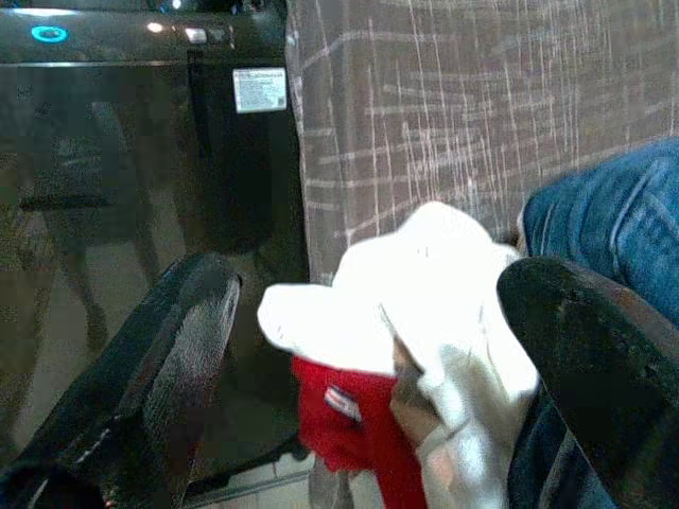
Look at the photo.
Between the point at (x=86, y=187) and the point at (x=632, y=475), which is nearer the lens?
point at (x=632, y=475)

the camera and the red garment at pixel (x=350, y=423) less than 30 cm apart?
yes

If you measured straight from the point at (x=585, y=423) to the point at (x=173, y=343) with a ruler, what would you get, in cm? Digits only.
7.1

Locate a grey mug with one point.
no grey mug in this image

